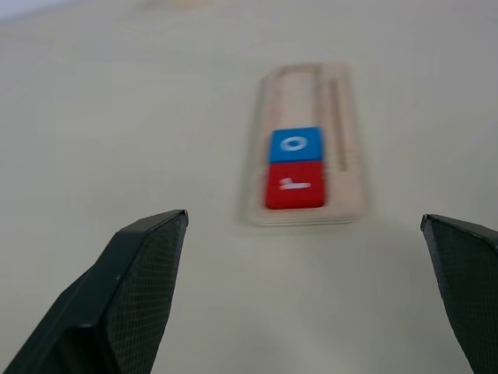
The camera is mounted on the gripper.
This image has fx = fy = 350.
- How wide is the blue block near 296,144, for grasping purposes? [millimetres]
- approx. 31 millimetres
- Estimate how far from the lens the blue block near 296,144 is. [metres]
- approx. 0.206 metres
